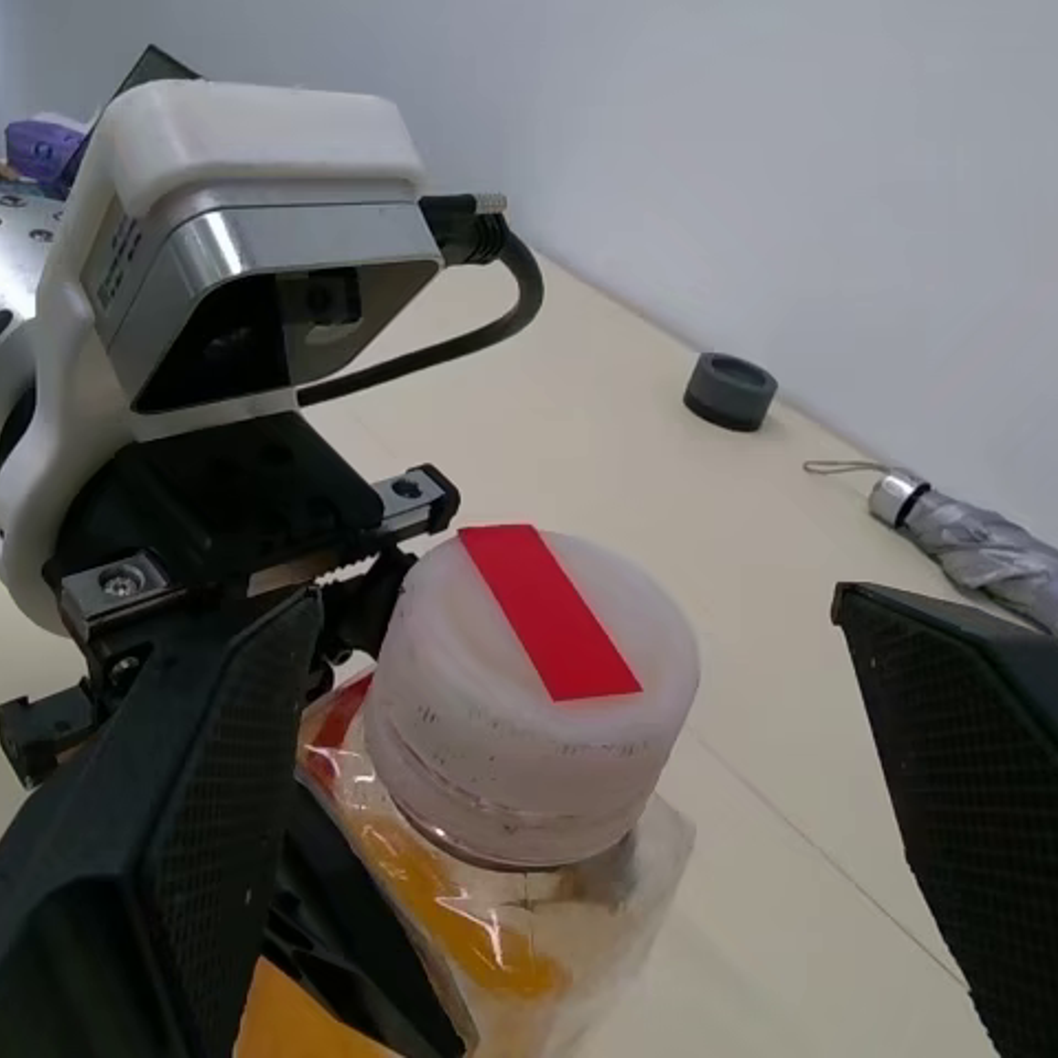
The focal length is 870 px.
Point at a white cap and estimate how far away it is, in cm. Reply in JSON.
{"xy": [519, 776], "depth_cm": 10.0}
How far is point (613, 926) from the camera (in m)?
0.116
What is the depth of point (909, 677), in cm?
8.8
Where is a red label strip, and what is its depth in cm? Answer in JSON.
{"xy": [578, 662], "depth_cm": 10.5}
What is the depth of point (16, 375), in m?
0.179
